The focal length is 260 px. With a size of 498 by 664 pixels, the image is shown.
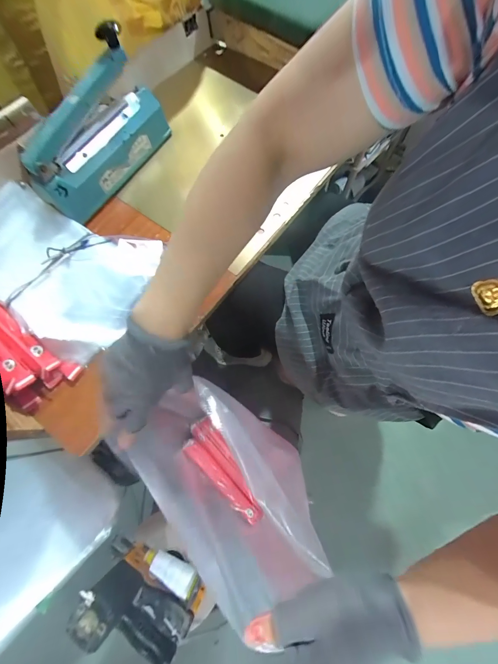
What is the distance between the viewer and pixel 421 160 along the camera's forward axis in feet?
0.640

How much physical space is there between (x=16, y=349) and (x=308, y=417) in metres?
0.806

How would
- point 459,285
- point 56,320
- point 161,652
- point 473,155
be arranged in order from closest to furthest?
point 473,155 < point 459,285 < point 56,320 < point 161,652

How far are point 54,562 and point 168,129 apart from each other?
899 mm

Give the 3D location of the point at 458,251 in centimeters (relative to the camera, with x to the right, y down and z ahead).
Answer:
(14.3, -5.5, 18.0)

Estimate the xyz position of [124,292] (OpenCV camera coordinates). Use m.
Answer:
(-0.217, -0.070, 0.462)

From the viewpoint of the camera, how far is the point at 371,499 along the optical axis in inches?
31.66

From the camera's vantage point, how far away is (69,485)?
52.1 centimetres

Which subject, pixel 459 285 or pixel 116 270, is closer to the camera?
pixel 459 285

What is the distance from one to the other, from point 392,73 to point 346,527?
3.175 feet

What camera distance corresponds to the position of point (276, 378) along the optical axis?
922 mm

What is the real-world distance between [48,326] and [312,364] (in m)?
0.420

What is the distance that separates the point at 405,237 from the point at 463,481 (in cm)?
94.0

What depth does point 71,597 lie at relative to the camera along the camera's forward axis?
0.711 meters

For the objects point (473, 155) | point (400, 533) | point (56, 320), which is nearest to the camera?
point (473, 155)

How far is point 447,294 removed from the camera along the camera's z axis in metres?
0.200

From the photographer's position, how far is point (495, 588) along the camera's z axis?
0.214 meters

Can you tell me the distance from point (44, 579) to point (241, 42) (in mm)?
1267

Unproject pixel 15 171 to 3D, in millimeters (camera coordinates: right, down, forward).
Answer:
(-482, -332, 546)

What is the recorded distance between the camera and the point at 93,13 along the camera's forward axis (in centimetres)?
51.6

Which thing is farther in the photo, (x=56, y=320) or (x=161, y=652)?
(x=161, y=652)

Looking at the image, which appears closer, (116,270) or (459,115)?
(459,115)

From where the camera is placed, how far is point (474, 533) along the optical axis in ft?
0.856
